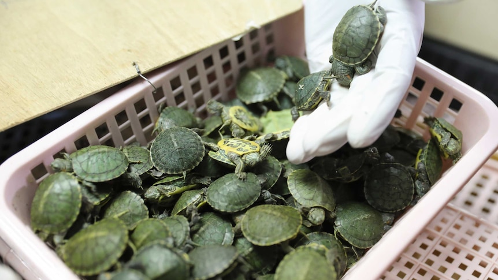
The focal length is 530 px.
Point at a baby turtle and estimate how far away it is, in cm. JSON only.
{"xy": [96, 163], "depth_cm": 34.3}
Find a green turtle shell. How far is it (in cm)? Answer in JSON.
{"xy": [356, 35], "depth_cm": 33.2}
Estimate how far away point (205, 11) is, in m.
0.44
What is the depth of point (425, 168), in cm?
38.3
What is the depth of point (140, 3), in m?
0.44
